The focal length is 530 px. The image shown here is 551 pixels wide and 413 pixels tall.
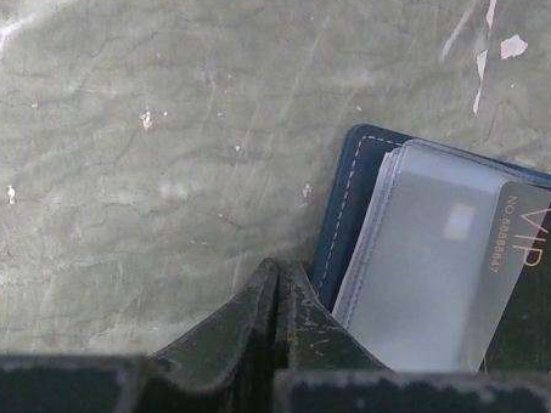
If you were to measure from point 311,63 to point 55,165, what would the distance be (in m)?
0.071

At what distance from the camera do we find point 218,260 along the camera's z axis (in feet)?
0.490

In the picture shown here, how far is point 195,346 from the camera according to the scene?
0.086m

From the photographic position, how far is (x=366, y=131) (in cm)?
14.6

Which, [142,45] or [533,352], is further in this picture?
[533,352]

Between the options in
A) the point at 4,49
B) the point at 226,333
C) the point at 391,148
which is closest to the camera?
the point at 226,333

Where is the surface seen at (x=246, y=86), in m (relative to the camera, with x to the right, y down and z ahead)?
(-0.007, -0.031, 0.139)

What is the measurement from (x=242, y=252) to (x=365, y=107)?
5.3 centimetres

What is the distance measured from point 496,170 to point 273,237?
7.0 cm

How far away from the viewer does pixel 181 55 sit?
13.4 cm

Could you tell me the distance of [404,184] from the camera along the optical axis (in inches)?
5.91

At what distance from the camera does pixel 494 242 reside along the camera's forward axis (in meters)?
0.158

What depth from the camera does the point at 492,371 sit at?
0.545 feet

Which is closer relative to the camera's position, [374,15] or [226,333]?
[226,333]

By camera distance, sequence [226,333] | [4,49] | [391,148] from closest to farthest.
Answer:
[226,333] → [4,49] → [391,148]

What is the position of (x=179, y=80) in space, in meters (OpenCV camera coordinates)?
(-0.024, -0.032, 0.135)

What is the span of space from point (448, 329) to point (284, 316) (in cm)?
8.4

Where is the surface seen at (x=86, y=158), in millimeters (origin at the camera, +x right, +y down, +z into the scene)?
(-48, -12, 136)

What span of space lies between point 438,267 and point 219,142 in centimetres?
7.6

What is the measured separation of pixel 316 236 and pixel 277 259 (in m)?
0.016

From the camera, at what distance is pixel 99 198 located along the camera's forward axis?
0.139 meters

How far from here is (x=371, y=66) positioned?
14.3 cm

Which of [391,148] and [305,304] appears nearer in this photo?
[305,304]
